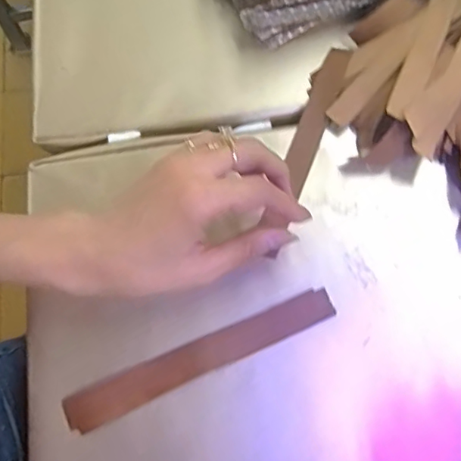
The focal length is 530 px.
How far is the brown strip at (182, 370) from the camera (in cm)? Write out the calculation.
Edge pixels: (67, 419), (327, 296)
Actual size ≈ 18.0 cm
Size in pixels = sqrt((327 - 67)^2 + (419 - 296)^2) = 288 px
Distance from the camera = focal length * actual size / size in pixels = 530 * 18.0 / 288 = 33.1 cm
